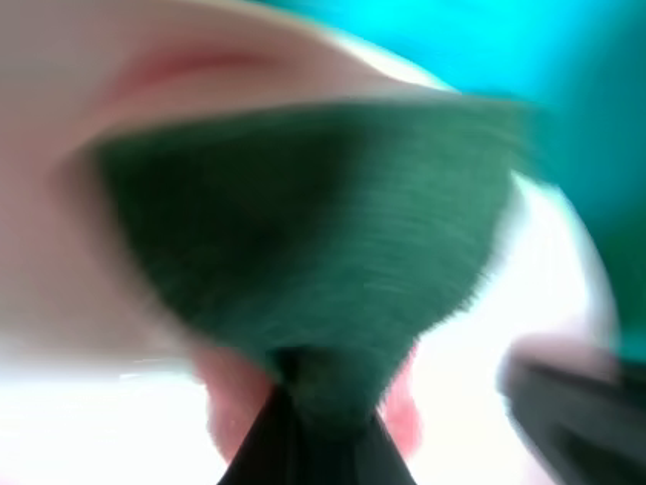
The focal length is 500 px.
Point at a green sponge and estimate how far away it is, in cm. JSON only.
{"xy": [309, 214], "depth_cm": 8.4}
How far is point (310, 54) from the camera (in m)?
0.081
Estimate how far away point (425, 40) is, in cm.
8.7
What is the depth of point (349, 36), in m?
0.083
